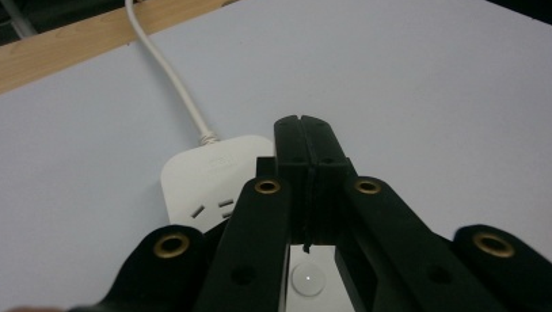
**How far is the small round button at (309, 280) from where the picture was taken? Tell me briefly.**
132mm.

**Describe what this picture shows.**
A black gripper with brass-coloured rings at its joints is held over a white power strip with a cord, on a pale grey surface with a wooden edge behind it.

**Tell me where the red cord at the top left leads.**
The cord is white; it leads to the power strip.

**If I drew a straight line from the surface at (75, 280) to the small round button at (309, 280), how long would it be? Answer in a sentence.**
They're about 123mm apart.

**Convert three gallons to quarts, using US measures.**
12 quarts

